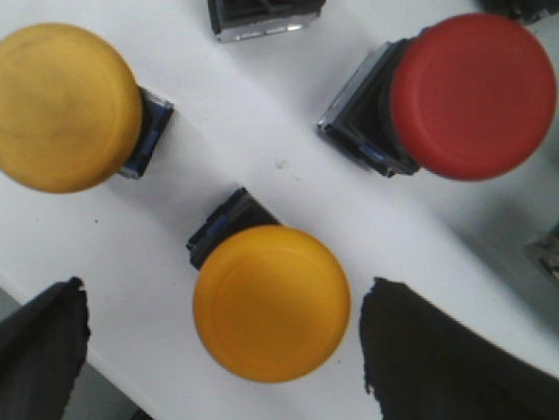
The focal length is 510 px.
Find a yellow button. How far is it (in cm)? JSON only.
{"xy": [57, 106], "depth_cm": 11.6}
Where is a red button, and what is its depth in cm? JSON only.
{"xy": [474, 88], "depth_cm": 11.8}
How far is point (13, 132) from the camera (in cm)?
11.6
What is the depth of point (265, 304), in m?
0.12
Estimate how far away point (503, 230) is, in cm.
20.1
